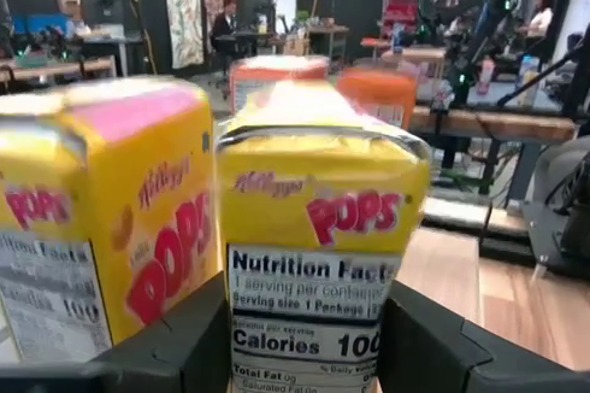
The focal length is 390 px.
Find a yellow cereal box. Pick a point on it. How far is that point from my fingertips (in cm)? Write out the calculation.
Where the fingertips would meet: at (304, 288), depth ≈ 11.0 cm
Yellow cereal box: at (323, 170), depth ≈ 7.0 cm
Ahead = object depth − fingertip depth = 7.0 − 11.0 = -4.0 cm
Right of the fingertips ≈ 0.0 cm
Down from the fingertips ≈ -2.8 cm
Distance = √(ahead² + right² + down²) = √((-4.0)² + 0.0² + (-2.8)²) = 4.9 cm
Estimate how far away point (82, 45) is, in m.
3.378
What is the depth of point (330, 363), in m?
0.085
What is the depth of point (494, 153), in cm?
257.8
